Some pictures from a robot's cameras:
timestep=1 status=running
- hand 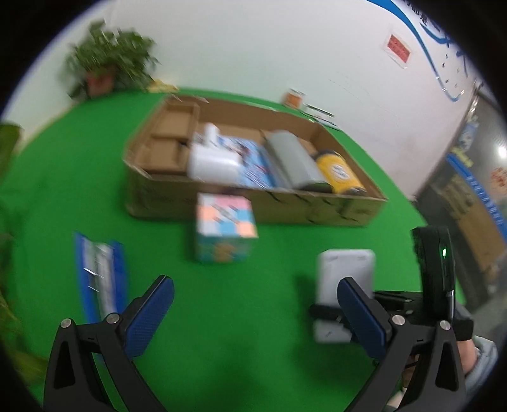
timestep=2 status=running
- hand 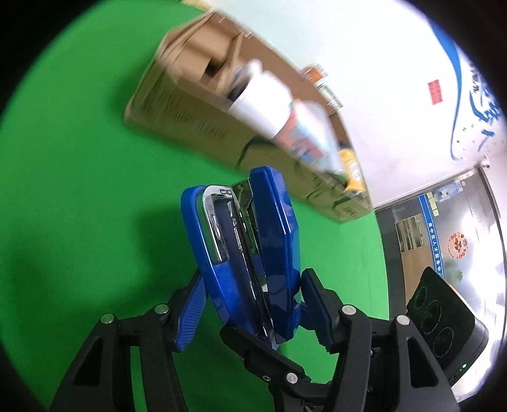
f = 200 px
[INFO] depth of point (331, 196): 26.6 cm
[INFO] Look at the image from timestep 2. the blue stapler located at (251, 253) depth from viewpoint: 11.4 cm
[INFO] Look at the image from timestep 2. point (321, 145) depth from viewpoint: 20.2 cm
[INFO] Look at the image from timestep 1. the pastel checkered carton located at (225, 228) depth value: 19.7 cm
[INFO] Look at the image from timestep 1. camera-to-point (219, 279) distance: 21.5 cm
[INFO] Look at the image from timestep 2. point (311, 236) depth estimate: 30.1 cm
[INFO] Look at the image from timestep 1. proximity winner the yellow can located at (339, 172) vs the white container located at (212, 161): the white container
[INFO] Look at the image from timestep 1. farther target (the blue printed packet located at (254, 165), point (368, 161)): point (368, 161)
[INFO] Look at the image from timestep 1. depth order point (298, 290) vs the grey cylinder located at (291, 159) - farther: the grey cylinder located at (291, 159)
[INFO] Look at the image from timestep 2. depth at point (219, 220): 10.9 cm
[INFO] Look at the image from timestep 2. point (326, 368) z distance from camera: 23.7 cm
